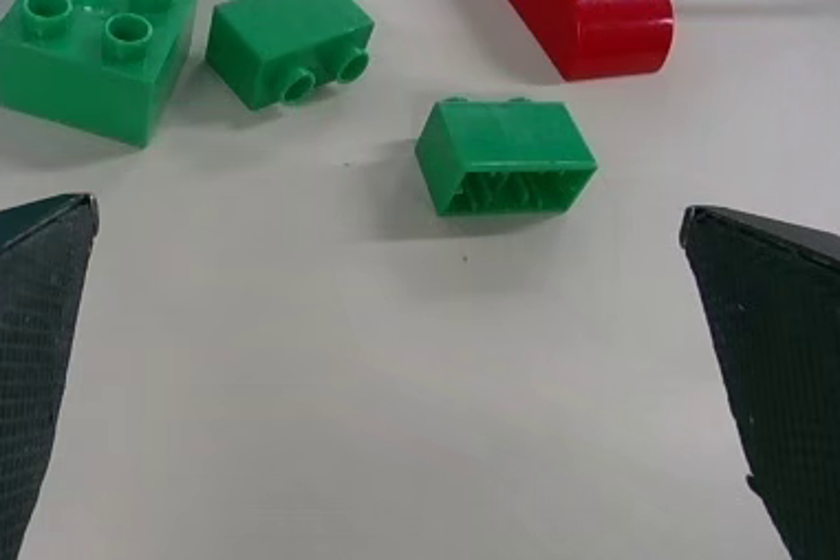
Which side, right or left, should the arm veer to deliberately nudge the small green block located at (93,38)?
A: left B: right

A

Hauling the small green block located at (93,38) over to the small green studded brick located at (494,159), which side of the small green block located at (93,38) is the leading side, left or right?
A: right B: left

A

